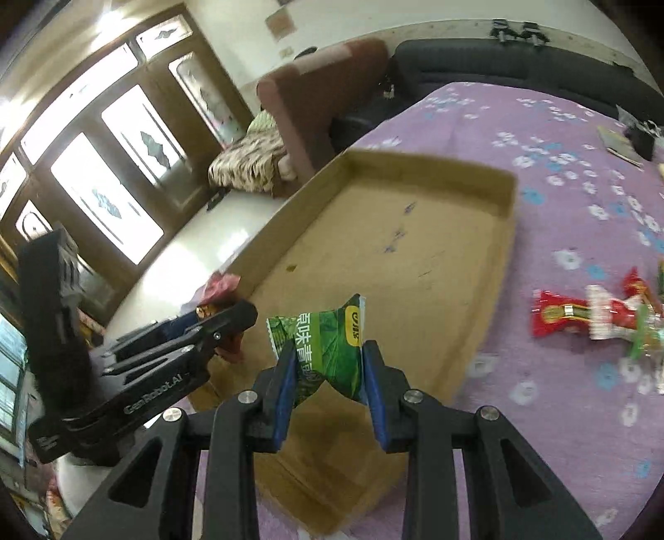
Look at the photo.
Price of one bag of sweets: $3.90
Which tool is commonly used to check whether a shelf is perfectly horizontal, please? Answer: A spirit level
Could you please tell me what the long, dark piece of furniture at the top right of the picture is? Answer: A black sofa
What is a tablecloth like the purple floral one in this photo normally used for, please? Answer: It is used to cover and protect a table while making it look nicer.
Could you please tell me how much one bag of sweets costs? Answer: $3.90
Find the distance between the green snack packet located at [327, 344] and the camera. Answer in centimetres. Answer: 11.1 cm.
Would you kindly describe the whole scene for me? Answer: A black gripper is holding a small green packet over a shallow brown cardboard box on a table with a purple floral cloth. Some red and other colourful wrapped items lie on the right, and another robot arm is visible on the left. Behind the table are a black sofa and wooden doors with bright glass panels.
